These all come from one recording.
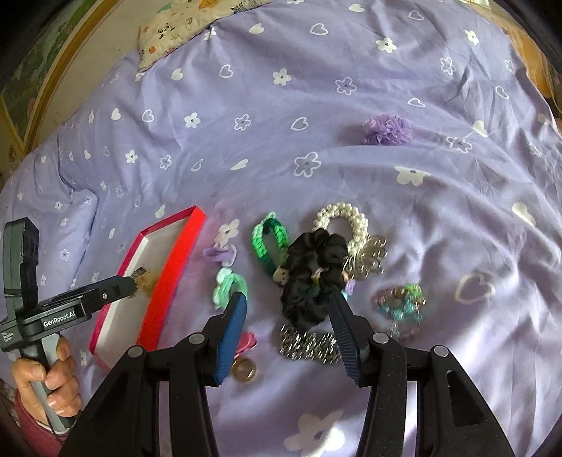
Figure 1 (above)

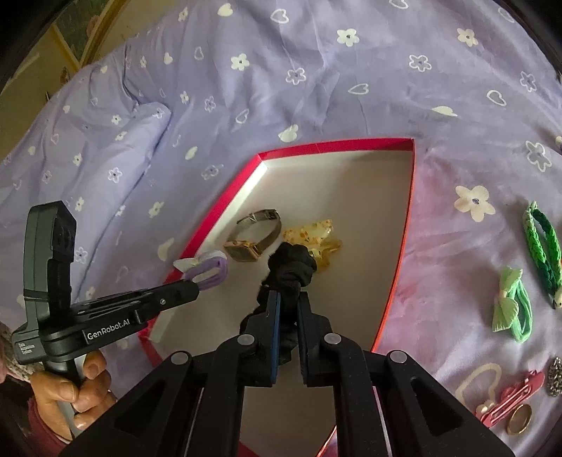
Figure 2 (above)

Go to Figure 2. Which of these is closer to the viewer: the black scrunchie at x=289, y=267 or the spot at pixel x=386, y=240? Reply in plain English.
The nearer one is the black scrunchie at x=289, y=267.

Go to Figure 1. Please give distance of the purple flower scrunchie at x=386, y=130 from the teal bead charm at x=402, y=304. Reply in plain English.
Just about 235 mm.

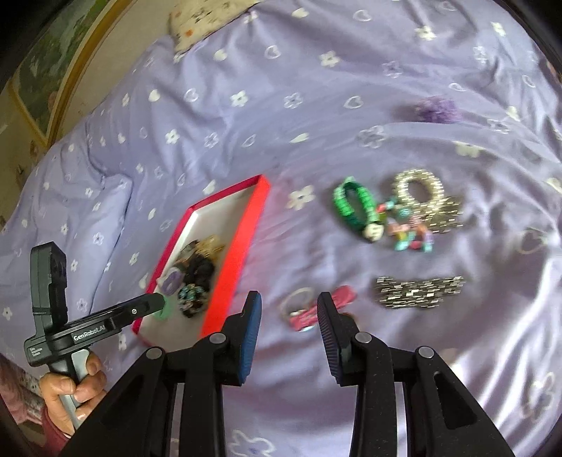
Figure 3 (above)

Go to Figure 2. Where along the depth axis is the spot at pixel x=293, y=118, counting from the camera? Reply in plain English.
329 mm.

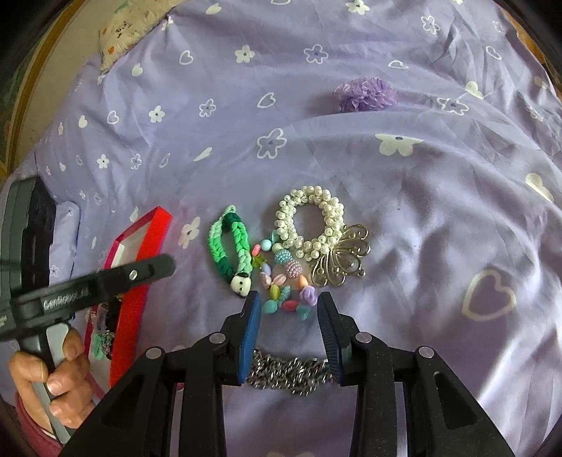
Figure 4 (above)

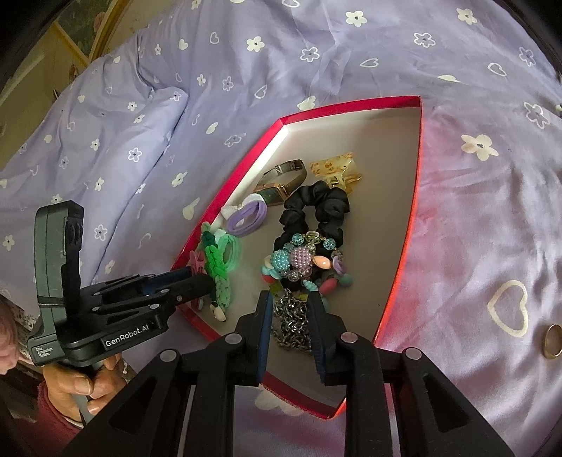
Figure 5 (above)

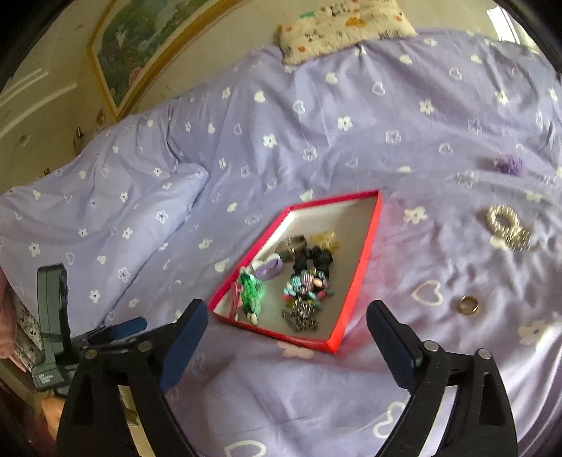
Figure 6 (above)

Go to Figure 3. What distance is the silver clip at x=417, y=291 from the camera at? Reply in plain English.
Around 151 mm.

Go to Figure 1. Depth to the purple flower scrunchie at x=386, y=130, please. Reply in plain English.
The depth is 249 mm.

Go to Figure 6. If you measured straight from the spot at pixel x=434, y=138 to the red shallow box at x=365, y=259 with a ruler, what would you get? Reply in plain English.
They're about 419 mm apart.

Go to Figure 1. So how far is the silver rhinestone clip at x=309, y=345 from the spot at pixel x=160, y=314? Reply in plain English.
Best guess: 188 mm.

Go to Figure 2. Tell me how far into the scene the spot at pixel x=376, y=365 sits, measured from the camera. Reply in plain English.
It's roughly 66 mm from the lens.

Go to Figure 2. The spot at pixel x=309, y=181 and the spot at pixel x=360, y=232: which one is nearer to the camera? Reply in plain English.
The spot at pixel x=360, y=232 sits closer.

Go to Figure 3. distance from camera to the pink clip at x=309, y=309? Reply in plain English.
184 mm.

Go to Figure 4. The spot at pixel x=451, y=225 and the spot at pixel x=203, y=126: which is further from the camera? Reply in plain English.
Looks like the spot at pixel x=203, y=126.

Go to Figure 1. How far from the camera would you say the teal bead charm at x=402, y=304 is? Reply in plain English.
Roughly 142 mm.

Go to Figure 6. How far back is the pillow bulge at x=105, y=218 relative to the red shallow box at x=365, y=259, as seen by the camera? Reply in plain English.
About 364 mm further away.

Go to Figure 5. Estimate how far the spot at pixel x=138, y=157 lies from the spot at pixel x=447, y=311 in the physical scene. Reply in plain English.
725 mm or so.

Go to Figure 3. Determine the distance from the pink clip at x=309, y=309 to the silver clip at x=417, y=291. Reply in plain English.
~95 mm

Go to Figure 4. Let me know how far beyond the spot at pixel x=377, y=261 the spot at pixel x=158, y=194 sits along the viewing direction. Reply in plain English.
By about 219 mm.

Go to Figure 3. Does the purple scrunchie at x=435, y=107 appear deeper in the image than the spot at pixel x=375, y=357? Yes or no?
yes

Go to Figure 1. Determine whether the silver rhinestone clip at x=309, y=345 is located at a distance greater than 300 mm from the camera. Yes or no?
no

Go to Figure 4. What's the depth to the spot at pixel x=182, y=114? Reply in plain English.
Around 386 mm.

